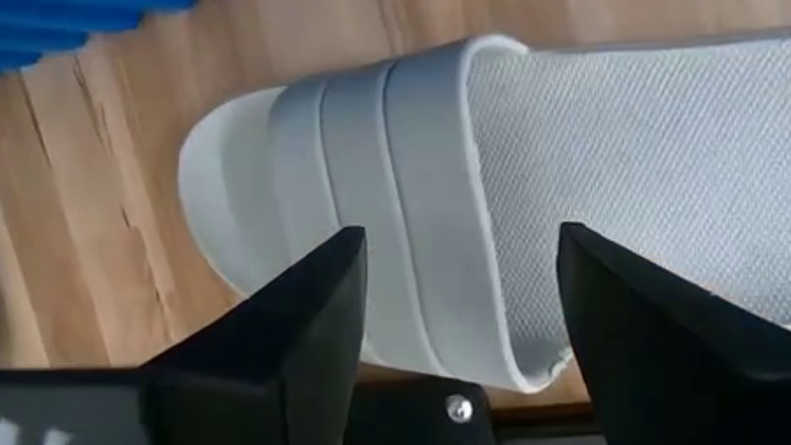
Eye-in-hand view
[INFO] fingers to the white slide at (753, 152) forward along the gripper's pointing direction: 61 mm
